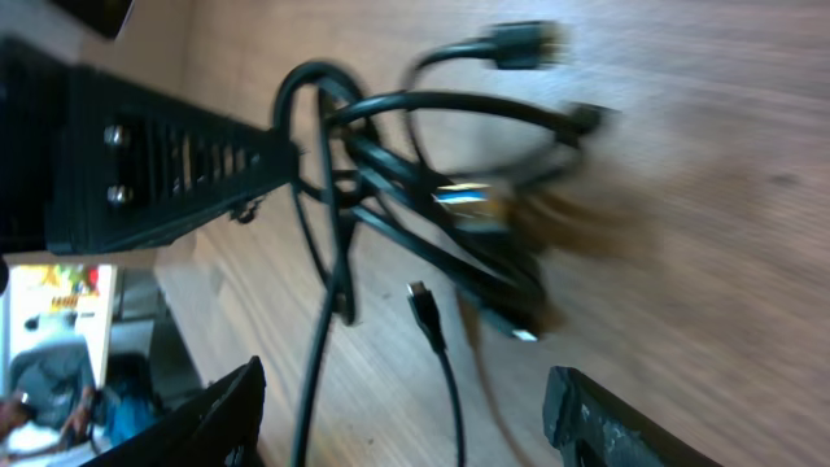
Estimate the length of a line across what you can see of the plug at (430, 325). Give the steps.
Real size ~ 4.6 cm
Opposite edges: (415, 283), (440, 351)
Apparent size = sqrt((440 - 415)**2 + (351 - 283)**2) = 72 px
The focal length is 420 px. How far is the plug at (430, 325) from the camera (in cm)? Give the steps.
Depth = focal length * real size / apparent size = 420 * 4.6 / 72 = 26.8 cm
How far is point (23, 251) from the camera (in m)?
0.14
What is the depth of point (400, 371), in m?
0.30
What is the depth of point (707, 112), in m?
0.17
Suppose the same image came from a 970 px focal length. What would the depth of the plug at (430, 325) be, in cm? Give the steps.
Depth = focal length * real size / apparent size = 970 * 4.6 / 72 = 62.0 cm
